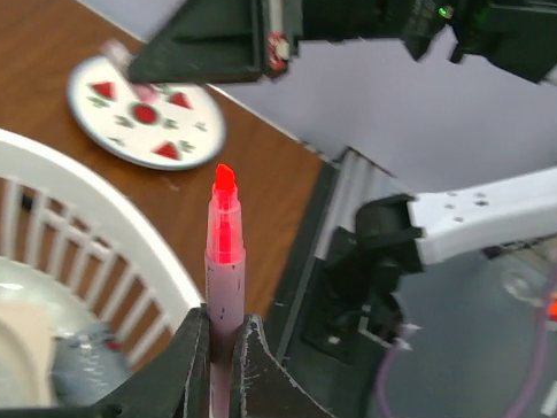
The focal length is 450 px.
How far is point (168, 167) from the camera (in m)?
0.545
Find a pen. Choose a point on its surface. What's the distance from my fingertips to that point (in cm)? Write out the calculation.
Where the fingertips would meet: pixel (224, 320), depth ~ 14.8 cm
Pen: pixel (225, 247), depth ~ 11.3 cm
Forward = object depth - fingertip depth = 11.3 - 14.8 = -3.5 cm
Right of the fingertips ~ 0.2 cm
Down from the fingertips ~ -2.4 cm
Distance = sqrt(forward**2 + right**2 + down**2) = sqrt((-3.5)**2 + 0.2**2 + (-2.4)**2) = 4.2 cm
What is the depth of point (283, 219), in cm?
61.2
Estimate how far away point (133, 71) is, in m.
0.273
